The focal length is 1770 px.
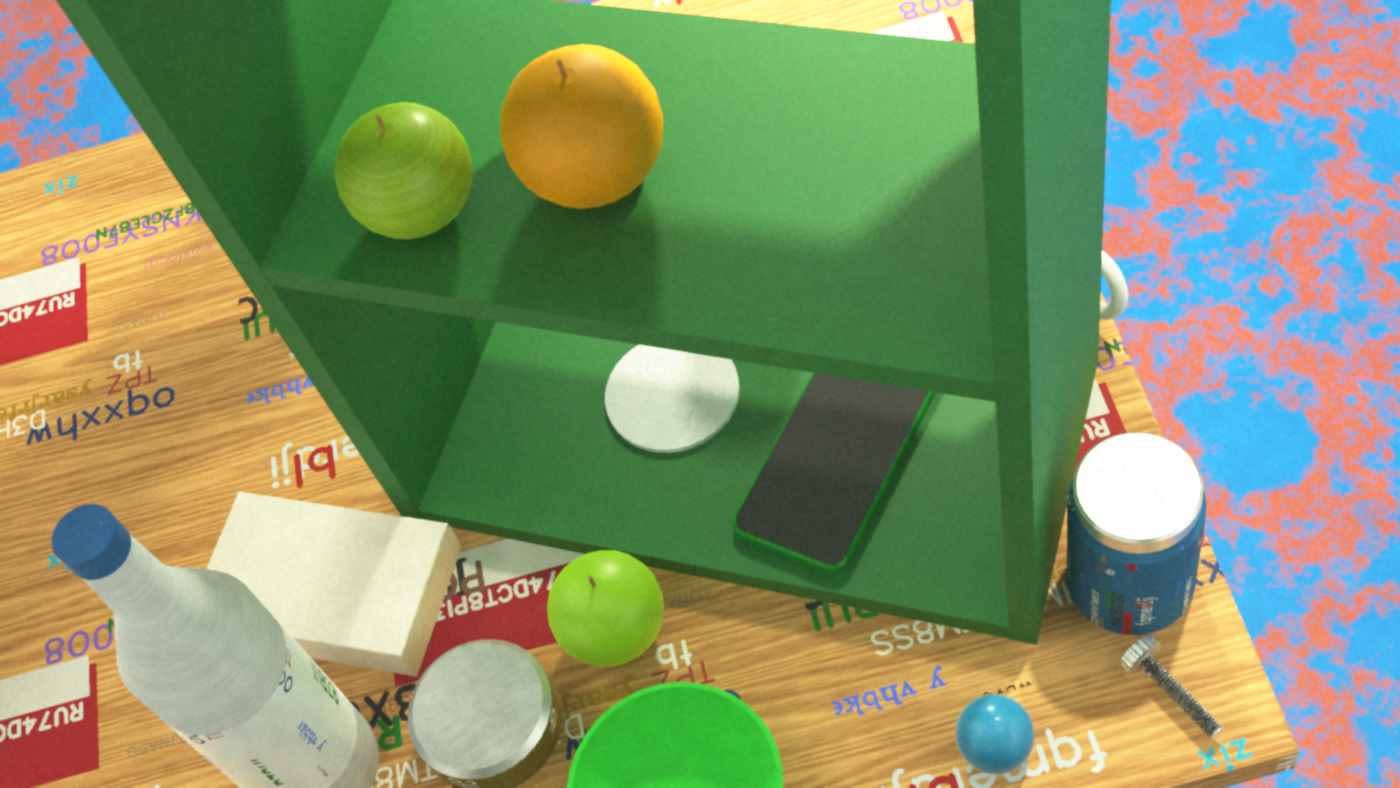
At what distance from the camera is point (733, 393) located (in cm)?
111.0

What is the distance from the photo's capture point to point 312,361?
96.5cm

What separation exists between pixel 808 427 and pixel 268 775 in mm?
375

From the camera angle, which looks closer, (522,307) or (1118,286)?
(522,307)

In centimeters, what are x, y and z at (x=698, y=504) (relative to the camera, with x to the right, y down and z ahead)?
(-0.1, 6.7, 107.7)

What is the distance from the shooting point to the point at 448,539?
1.086m

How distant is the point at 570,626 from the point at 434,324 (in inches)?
8.41

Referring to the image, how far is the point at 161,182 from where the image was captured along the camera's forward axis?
1318 mm

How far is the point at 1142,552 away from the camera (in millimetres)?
915

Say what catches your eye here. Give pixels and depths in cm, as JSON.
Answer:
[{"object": "jar", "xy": [1134, 533], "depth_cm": 90.8}, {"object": "box", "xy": [342, 577], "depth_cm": 107.4}]

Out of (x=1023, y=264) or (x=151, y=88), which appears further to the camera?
(x=151, y=88)

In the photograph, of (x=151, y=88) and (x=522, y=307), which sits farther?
(x=522, y=307)

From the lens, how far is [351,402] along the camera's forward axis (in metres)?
1.004

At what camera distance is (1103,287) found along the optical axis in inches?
85.33

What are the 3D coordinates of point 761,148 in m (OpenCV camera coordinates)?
(0.030, -0.122, 0.875)

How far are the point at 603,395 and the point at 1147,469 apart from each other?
362 millimetres

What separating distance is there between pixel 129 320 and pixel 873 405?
541mm

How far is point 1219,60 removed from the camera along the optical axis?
2.321m
